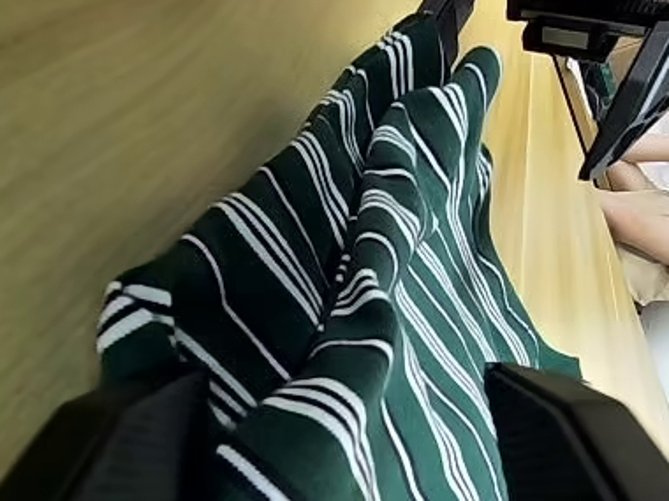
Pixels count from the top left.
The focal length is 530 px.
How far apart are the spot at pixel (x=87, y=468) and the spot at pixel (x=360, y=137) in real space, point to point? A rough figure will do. 14 cm
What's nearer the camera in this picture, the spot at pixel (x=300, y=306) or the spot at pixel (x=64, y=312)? The spot at pixel (x=64, y=312)
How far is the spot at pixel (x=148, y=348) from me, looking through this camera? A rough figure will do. 9 cm
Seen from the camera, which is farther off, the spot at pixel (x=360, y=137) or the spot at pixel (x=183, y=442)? The spot at pixel (x=360, y=137)
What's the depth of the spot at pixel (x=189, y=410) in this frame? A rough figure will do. 9 cm
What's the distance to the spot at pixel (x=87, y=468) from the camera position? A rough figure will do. 6 cm
